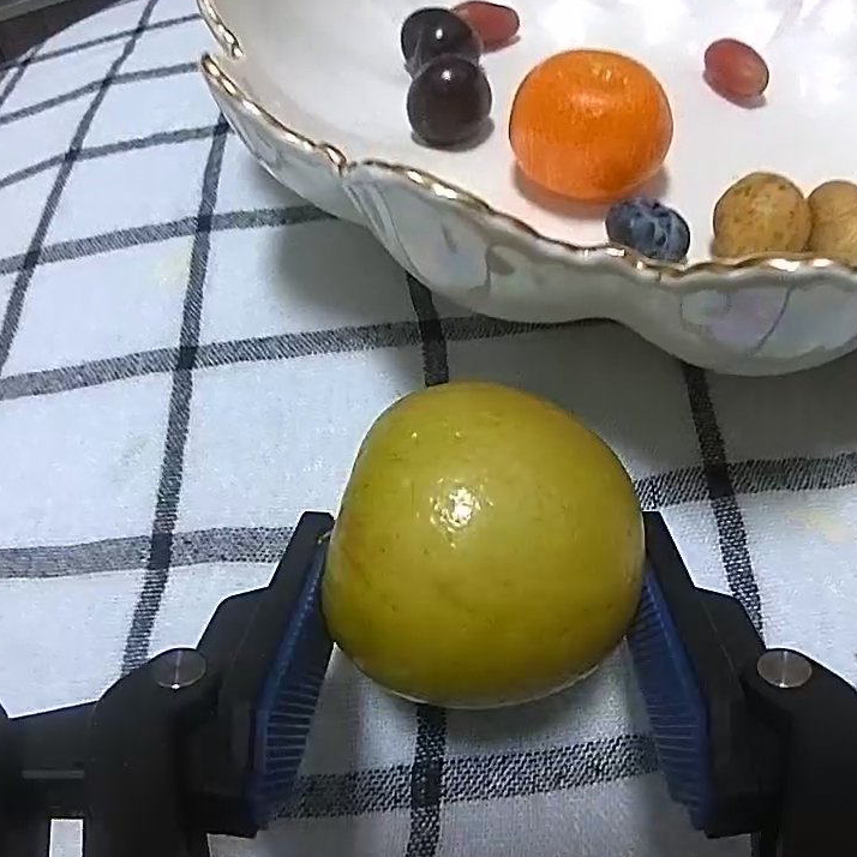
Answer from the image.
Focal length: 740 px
Would the camera flash's light be weaker by the time it reached the green fruit located at (484,546) than at the blueberry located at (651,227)?
1) yes 2) no
2) no
Does dragging the blueberry leftward take it away from the middle of the image?
1) yes 2) no
2) no
If I pad the canvas so the blueberry ends up centred, which side needs the extra padding, right or left?
1) left 2) right
2) right
First claim: the blueberry is closer to the camera than the green fruit located at (484,546). Second claim: the green fruit located at (484,546) is closer to the camera than the blueberry. Which should be rejected, the second claim or the first claim?
1) the second claim 2) the first claim
2) the first claim
